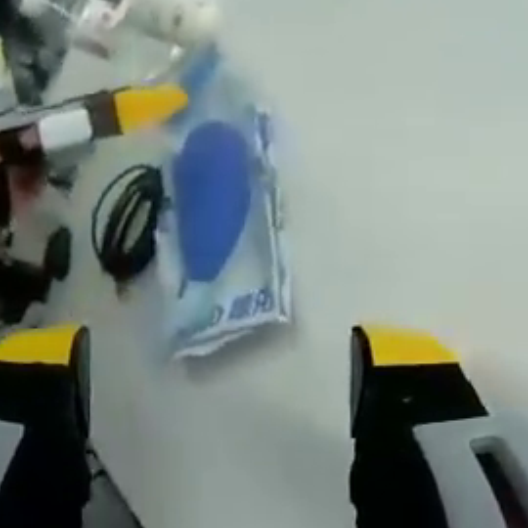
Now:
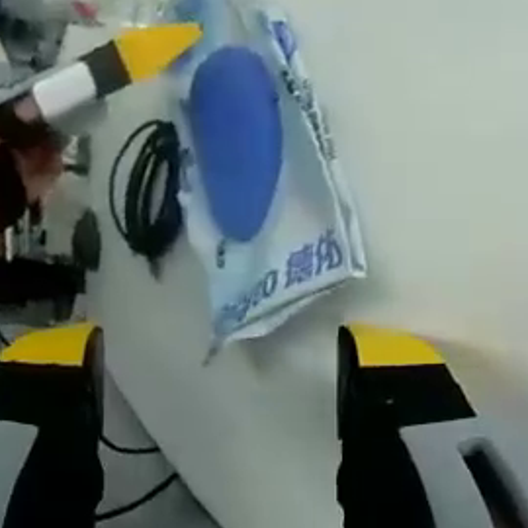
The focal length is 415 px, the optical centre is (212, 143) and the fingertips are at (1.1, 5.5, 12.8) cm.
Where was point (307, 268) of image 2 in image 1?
[247, 310]
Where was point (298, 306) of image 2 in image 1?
[233, 336]
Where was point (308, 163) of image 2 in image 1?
[262, 230]
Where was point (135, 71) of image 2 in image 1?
[127, 125]
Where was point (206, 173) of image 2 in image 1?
[181, 219]
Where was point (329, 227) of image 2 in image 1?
[267, 282]
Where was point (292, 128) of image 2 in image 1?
[257, 200]
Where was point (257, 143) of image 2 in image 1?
[226, 205]
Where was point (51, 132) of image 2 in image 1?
[46, 161]
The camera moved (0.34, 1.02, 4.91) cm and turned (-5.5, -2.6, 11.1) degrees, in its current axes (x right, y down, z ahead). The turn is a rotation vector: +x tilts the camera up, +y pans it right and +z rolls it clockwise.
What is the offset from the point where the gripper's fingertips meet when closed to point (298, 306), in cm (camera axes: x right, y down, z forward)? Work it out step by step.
In image 1: (233, 336)
Lens distortion: too large to triangulate
Depth ≈ 13.3 cm
Right of the camera ≈ 2.9 cm
Down from the camera ≈ 5.6 cm
From the fingertips = (right, down, depth) - fingertips = (2.9, 5.6, 13.3) - (1.1, 5.5, 12.8) = (1.8, 0.1, 0.5) cm
Would the fingertips close on that exact spot? maybe
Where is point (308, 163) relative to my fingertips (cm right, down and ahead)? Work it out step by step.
In image 1: (262, 230)
Lens distortion: small
With the camera's turn undone = (262, 230) rotated by (5.5, 2.6, -11.1) degrees = (292, 177)
Parallax in x = 292 - 308 = -16 px
Pixels from centre = 292 - 212 = 80 px
Depth = (focal length × move right - pixels from centre × move ahead) / parallax = (415 × 0.34 - 80 × 4.91) / (-16) = (141.1 - 392.8) / (-16) = -251.7 / (-16) = 15.7 cm
Right of the camera = (x - centre x) × depth / focal length = (308 - 212) × 15.7 / 415 = 3.6 cm
Down from the camera = (y - centre y) × depth / focal length = (163 - 143) × 15.7 / 415 = 0.8 cm
From the fingertips = (right, down, depth) - fingertips = (3.6, 0.8, 15.7) - (1.1, 5.5, 12.8) = (2.5, -4.7, 2.9) cm
Would the fingertips close on that exact spot? no
